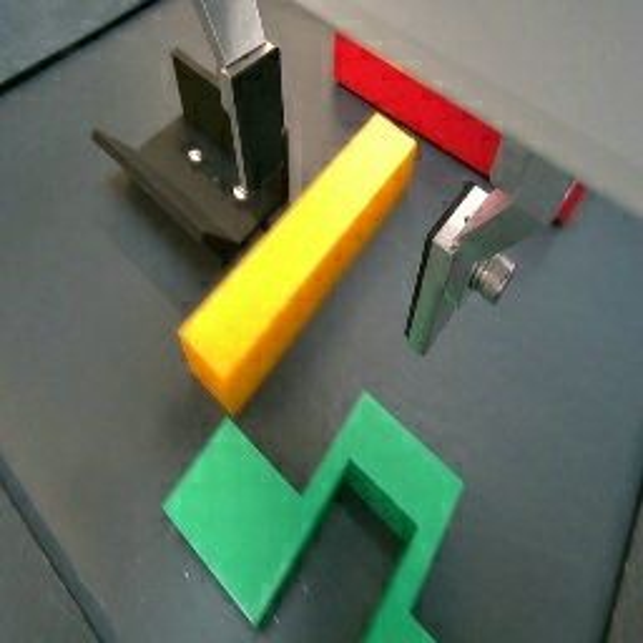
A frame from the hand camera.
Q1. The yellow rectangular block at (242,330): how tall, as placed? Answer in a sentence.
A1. The yellow rectangular block at (242,330) stands 3.7 cm high.

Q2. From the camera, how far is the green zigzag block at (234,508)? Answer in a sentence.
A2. The green zigzag block at (234,508) has a depth from the camera of 18.8 cm.

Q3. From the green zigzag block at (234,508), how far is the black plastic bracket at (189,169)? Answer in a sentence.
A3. The real-world distance between the green zigzag block at (234,508) and the black plastic bracket at (189,169) is approximately 21.4 cm.

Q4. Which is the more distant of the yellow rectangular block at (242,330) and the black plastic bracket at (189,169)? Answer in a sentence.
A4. Comparing how far the yellow rectangular block at (242,330) and the black plastic bracket at (189,169) are from the camera, the farther is the black plastic bracket.

